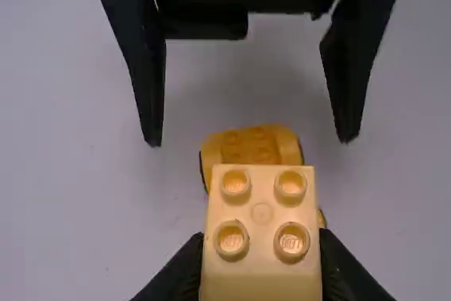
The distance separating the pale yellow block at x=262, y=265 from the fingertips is 15 mm.
